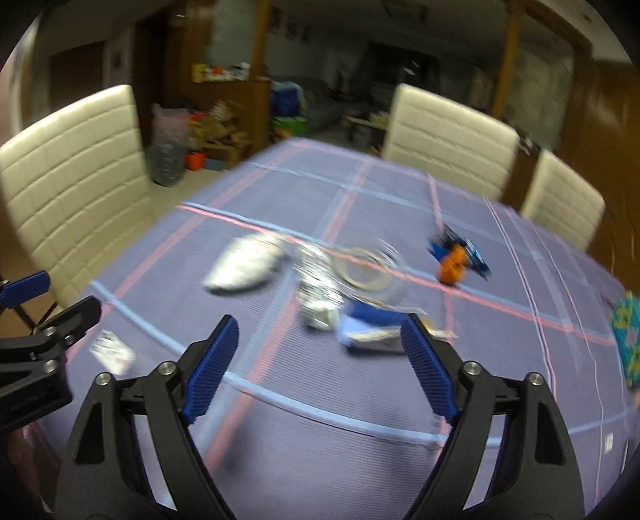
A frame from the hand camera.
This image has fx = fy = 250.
Ranking point (489, 104) and the silvery wrapper near (315, 296) by distance from the camera, which comes out farther? Answer: Point (489, 104)
Give me the range from the camera to point (164, 404). Answer: 2.1 in
What's the depth of point (298, 457) in this frame? Answer: 4.6 in
In this picture, how far from the camera is point (249, 231)? Answer: 10.9 in
